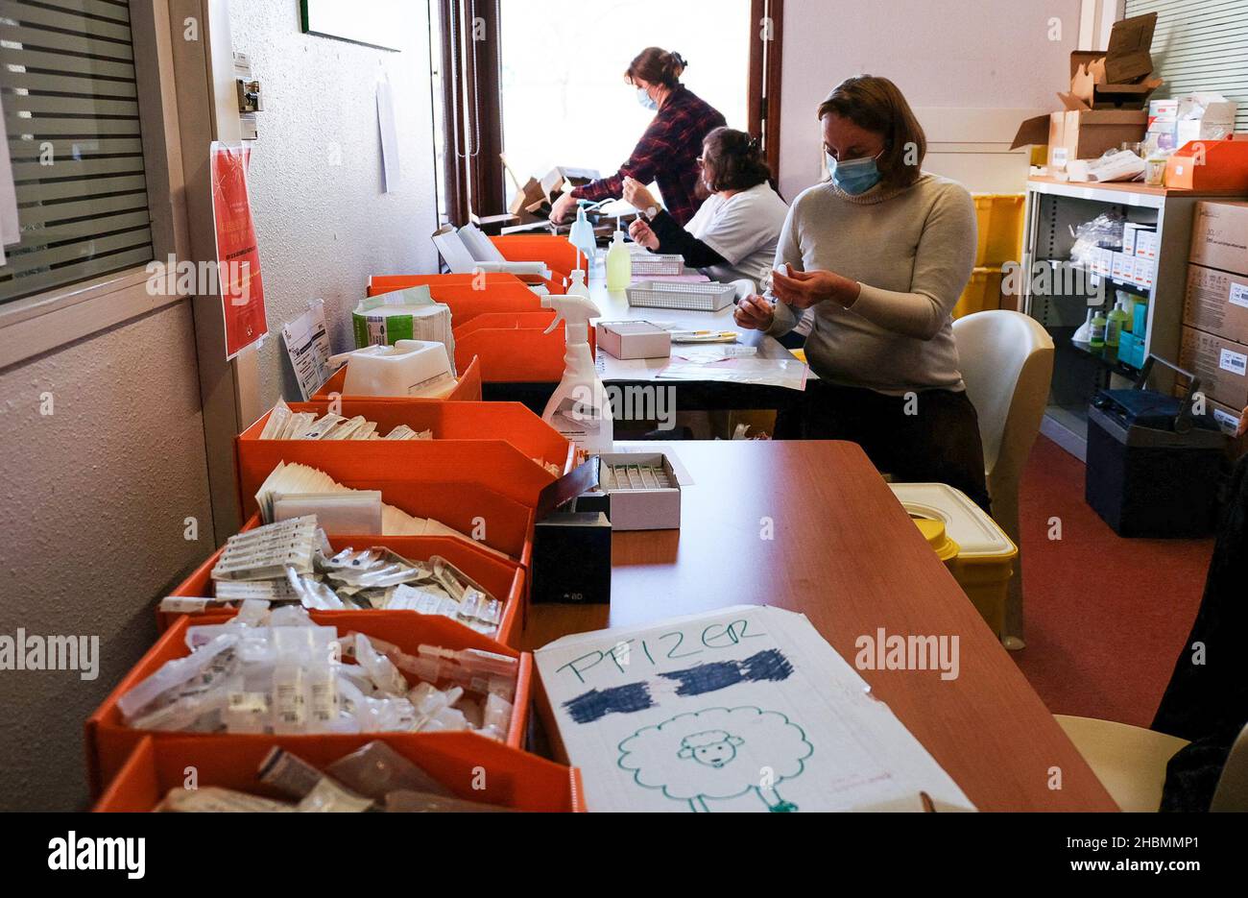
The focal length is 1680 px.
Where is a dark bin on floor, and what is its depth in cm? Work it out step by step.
Location: (1153, 461)
Edges: (1144, 362), (1172, 536)
Span in the image = √((1172 − 1144)² + (536 − 362)²) = 176 px
Physical span ≈ 45.9 cm
Distance from the camera = focal length × physical span / span in the image = 1680 × 45.9 / 176 = 438.1 cm
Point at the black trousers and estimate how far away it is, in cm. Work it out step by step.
Location: (902, 433)
Edges: (805, 399), (982, 461)
Span in the image = √((982 − 805)² + (461 − 399)²) = 188 px
Physical span ≈ 38.3 cm
Distance from the camera = focal length × physical span / span in the image = 1680 × 38.3 / 188 = 342.3 cm
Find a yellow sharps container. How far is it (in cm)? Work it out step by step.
Location: (964, 544)
Edges: (920, 483), (1003, 627)
Span in the image = √((1003 − 920)² + (627 − 483)²) = 166 px
Physical span ≈ 28.6 cm
Distance from the camera = focal length × physical span / span in the image = 1680 × 28.6 / 166 = 289.4 cm
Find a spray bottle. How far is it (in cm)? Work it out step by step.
Location: (578, 379)
Edges: (568, 295), (588, 451)
Span in the image = √((588 − 568)² + (451 − 295)²) = 157 px
Physical span ≈ 23.0 cm
Distance from the camera = focal length × physical span / span in the image = 1680 × 23.0 / 157 = 246.1 cm
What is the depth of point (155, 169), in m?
2.102
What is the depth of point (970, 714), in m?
1.916
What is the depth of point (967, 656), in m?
2.031
